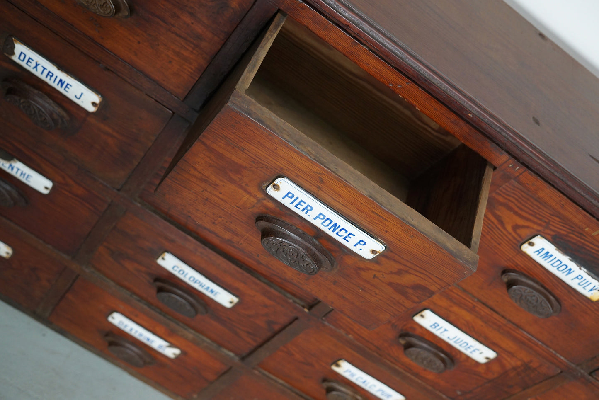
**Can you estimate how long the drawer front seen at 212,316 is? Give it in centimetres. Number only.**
20.6

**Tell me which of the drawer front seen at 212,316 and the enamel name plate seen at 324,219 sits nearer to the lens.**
enamel name plate

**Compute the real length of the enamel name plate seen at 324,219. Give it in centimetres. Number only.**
9.8

